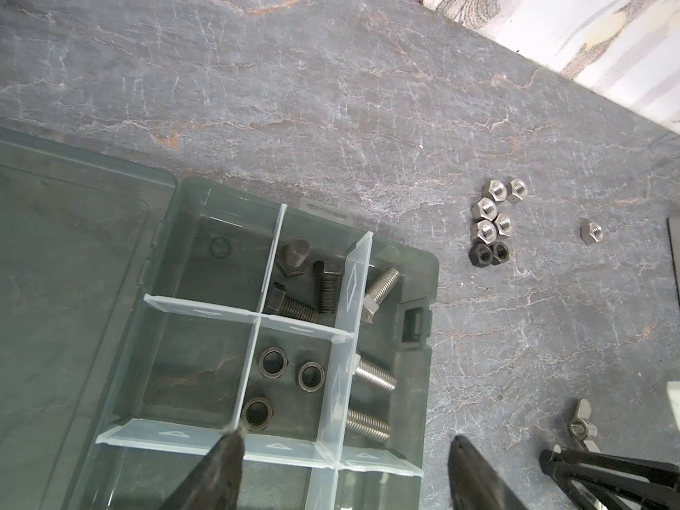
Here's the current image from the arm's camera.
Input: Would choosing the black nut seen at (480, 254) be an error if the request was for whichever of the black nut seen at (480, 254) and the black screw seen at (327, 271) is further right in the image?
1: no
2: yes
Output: 1
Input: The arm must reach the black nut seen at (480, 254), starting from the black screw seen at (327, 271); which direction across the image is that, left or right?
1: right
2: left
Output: 1
